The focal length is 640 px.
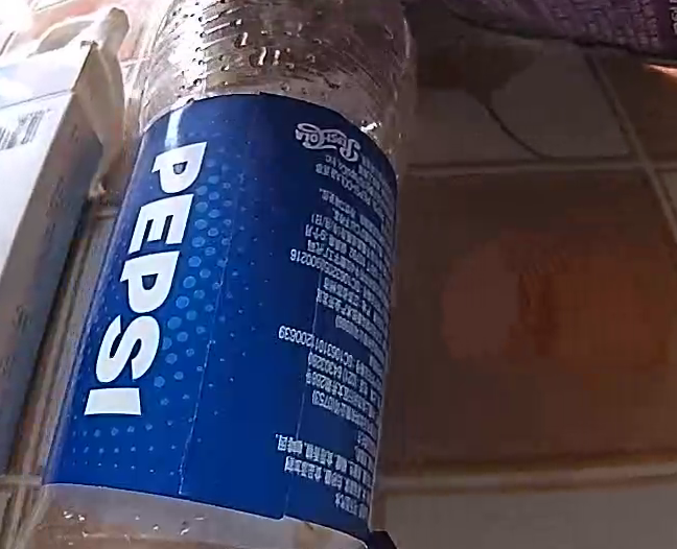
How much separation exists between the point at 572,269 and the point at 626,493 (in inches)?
2.55

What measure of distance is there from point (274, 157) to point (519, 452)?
0.09 metres

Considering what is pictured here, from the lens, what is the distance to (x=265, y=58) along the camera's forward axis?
14.5 centimetres

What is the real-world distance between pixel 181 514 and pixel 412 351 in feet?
0.32

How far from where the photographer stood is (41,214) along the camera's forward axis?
7.31 inches

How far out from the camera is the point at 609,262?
0.18 m

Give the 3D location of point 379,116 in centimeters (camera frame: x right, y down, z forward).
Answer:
(1.1, -3.7, 15.0)

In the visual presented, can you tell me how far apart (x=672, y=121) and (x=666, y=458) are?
0.13 metres

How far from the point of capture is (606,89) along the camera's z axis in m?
0.22

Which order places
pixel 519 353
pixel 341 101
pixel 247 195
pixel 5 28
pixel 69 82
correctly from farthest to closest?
1. pixel 5 28
2. pixel 69 82
3. pixel 519 353
4. pixel 341 101
5. pixel 247 195

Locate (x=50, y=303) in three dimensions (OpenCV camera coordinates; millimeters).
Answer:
(-91, 7, 190)

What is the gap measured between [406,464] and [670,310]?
8.8cm

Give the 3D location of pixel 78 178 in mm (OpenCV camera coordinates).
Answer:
(-88, -36, 210)

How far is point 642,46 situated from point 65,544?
0.24 metres

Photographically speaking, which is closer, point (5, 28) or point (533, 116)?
point (533, 116)

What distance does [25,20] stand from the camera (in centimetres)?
34.5

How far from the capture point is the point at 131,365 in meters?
0.10

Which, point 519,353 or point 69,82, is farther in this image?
point 69,82

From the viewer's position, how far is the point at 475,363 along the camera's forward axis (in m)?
0.16

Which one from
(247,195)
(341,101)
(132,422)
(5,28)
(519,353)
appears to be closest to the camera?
(132,422)

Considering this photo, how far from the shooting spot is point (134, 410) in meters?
0.09

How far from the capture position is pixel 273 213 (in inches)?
4.61

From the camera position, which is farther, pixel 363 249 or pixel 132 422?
pixel 363 249
